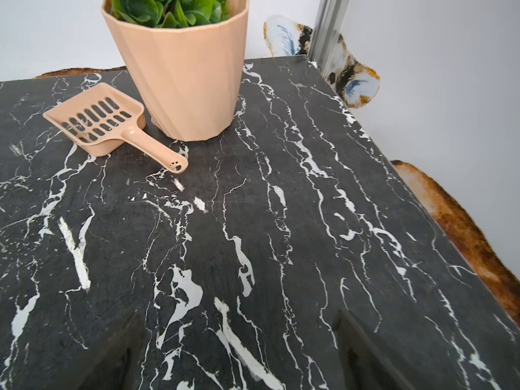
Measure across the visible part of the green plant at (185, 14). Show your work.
True span ≈ 9.9 cm
Edges: (112, 14), (228, 14)
Apparent span = 228 - 112 = 116 px
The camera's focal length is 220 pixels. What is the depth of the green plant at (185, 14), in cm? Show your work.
Depth = focal length · true span / apparent span = 220 · 9.9 / 116 = 18.8 cm
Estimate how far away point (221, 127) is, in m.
0.269
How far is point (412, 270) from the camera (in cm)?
19.9
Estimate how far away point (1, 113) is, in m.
0.296
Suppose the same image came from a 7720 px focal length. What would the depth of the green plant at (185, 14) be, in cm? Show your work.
Depth = focal length · true span / apparent span = 7720 · 9.9 / 116 = 658.9 cm
